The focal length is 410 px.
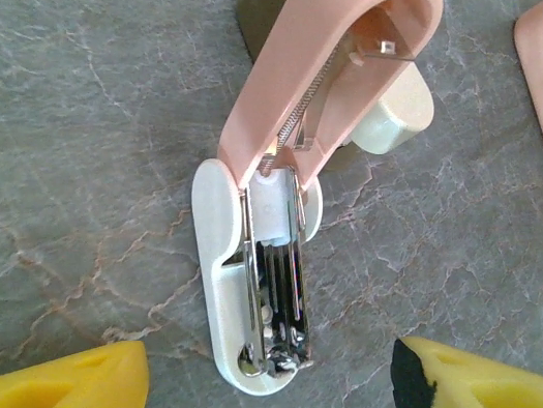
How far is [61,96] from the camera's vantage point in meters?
0.101

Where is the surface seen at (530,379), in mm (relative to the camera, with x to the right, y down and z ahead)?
(44, 30, 70)

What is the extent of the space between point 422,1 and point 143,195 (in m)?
0.079

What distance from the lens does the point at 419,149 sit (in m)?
0.172

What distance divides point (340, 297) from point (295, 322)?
3.8cm

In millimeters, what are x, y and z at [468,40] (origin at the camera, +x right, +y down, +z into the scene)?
(97, -80, 202)

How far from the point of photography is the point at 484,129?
200 millimetres

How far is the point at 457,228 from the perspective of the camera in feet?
0.591

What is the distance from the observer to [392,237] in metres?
0.158

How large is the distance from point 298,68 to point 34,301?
0.079 meters

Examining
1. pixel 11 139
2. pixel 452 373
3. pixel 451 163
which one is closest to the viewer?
pixel 452 373

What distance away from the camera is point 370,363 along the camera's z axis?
0.145 m

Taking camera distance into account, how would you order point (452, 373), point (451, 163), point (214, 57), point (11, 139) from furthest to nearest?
point (451, 163) → point (214, 57) → point (11, 139) → point (452, 373)

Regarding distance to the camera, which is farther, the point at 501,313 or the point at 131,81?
the point at 501,313

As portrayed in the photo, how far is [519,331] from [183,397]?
0.556ft

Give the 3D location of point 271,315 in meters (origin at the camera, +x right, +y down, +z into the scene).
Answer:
(0.000, 0.030, 0.108)

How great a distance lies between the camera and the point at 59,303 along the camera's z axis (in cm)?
9.6

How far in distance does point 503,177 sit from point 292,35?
0.583ft

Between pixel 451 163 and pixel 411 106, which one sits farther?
pixel 451 163

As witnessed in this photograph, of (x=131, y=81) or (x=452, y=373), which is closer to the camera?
(x=452, y=373)

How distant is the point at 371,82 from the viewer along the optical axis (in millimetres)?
81

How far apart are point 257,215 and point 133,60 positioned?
5.6cm

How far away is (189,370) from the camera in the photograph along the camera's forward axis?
0.110 m
